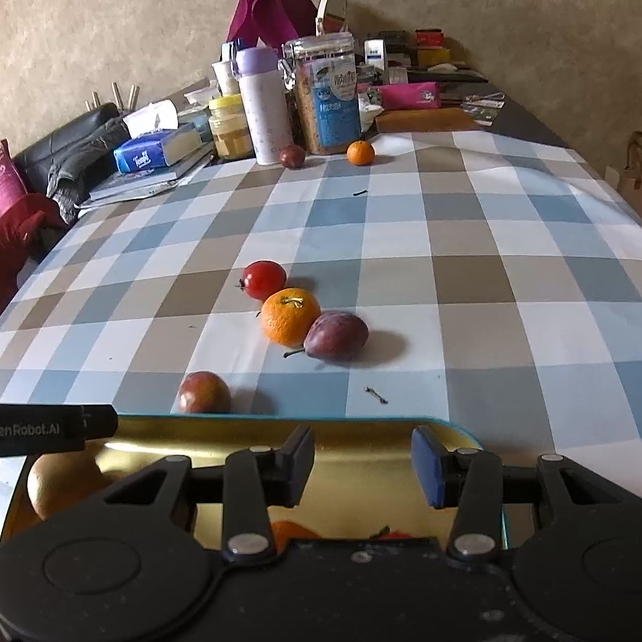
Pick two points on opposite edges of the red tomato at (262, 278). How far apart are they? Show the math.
Physical size ≈ 3.7 cm
Opposite edges: (244, 291), (282, 266)
Apparent size = √((282 - 244)² + (291 - 266)²) = 45 px
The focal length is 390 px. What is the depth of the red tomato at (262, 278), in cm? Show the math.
Distance from the camera = focal length · physical size / apparent size = 390 · 3.7 / 45 = 32.1 cm
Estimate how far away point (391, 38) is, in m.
1.156
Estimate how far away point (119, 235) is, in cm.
45.8
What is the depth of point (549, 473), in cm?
7.8
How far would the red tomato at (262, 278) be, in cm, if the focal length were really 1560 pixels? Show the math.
Distance from the camera = focal length · physical size / apparent size = 1560 · 3.7 / 45 = 128.3 cm
